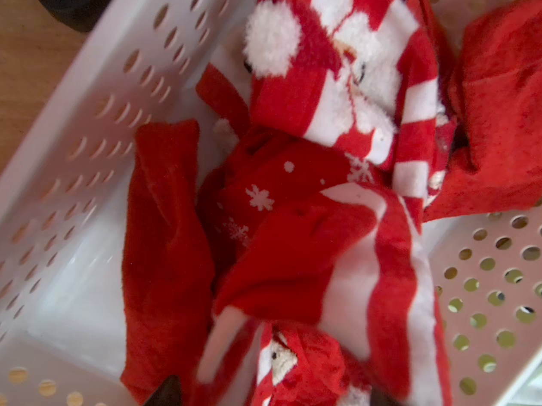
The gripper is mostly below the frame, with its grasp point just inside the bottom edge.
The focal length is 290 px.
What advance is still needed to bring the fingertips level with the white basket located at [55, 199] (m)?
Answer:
0.027 m.
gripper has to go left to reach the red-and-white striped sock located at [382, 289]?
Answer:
Nope.
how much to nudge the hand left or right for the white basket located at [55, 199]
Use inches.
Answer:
Left by 2.8 in.
